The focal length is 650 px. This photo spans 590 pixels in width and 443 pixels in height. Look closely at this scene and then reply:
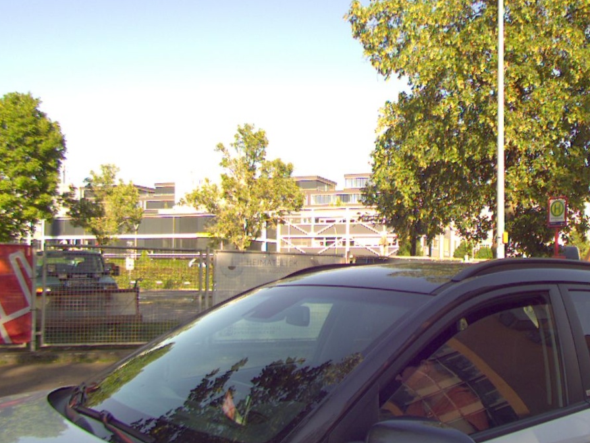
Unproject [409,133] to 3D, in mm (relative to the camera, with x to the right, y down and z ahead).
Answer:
(3101, -2224, 17343)

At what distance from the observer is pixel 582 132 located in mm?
18727

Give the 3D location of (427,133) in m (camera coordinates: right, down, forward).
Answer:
(3.32, -2.08, 16.09)

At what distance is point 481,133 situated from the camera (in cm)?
1672

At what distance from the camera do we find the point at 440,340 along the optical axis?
3.66m

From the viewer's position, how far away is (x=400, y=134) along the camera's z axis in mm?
17882

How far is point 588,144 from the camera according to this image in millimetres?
17552

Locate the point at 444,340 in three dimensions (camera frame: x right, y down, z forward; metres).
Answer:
(0.87, 0.66, 3.65)

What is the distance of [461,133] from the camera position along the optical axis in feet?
54.0

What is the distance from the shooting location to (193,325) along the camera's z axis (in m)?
2.57

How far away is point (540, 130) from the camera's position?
50.0 feet

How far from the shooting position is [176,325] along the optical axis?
282cm
